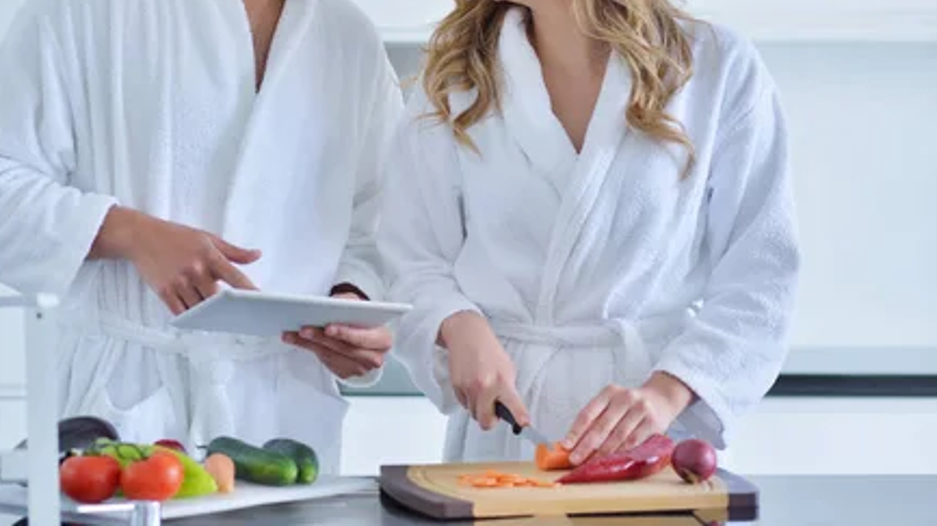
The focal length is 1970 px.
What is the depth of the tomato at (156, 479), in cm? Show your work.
Opposite edges: (120, 475), (184, 475)
True size ≈ 6.2 cm
Apparent size = 184 − 120 = 64 px
Distance = focal length × true size / apparent size = 1970 × 6.2 / 64 = 190.8 cm
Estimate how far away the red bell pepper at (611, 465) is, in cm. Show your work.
Opposite edges: (561, 483), (674, 442)
True size ≈ 12.8 cm
Apparent size = √((674 − 561)² + (483 − 442)²) = 120 px
Distance = focal length × true size / apparent size = 1970 × 12.8 / 120 = 210.1 cm
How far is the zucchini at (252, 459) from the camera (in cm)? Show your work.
Opposite edges: (207, 450), (297, 476)
True size ≈ 9.8 cm
Apparent size = √((297 − 207)² + (476 − 450)²) = 94 px
Distance = focal length × true size / apparent size = 1970 × 9.8 / 94 = 205.4 cm
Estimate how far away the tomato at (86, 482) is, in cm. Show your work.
Opposite edges: (59, 479), (120, 479)
True size ≈ 5.9 cm
Apparent size = 120 − 59 = 61 px
Distance = focal length × true size / apparent size = 1970 × 5.9 / 61 = 190.5 cm
